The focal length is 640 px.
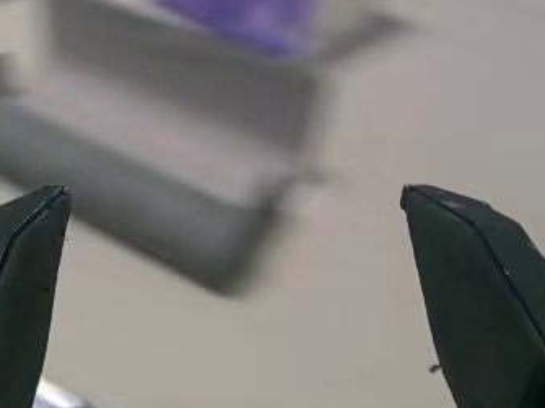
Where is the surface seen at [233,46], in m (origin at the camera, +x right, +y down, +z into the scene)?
(-0.016, -0.068, 0.272)

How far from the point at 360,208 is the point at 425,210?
17.0cm

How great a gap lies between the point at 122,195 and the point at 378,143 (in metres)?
0.147

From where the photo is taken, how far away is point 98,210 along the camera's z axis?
9.46 inches

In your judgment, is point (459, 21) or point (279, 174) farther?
point (459, 21)

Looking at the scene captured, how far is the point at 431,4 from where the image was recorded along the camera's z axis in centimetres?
49.2

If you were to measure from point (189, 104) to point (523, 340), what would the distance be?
0.748 ft

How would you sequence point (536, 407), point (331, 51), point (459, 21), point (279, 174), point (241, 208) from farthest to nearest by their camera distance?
point (459, 21) → point (331, 51) → point (279, 174) → point (241, 208) → point (536, 407)

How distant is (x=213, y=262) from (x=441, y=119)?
18.6 cm

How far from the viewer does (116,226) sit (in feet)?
0.789

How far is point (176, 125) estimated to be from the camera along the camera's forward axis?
303mm

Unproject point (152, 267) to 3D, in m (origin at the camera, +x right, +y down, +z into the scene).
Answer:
(-0.045, 0.024, 0.238)

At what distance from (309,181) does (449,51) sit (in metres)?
0.188

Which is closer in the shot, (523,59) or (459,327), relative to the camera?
(459,327)

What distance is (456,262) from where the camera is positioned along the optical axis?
0.359 ft

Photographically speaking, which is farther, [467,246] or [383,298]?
[383,298]

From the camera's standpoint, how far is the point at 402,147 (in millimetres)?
334

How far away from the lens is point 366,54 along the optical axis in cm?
40.7

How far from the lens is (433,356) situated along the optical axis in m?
0.236

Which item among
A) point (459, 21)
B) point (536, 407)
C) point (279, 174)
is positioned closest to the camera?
point (536, 407)

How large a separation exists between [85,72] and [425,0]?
11.55 inches

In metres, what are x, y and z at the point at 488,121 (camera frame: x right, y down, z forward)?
(0.117, -0.046, 0.370)

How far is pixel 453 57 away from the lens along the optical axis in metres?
0.426
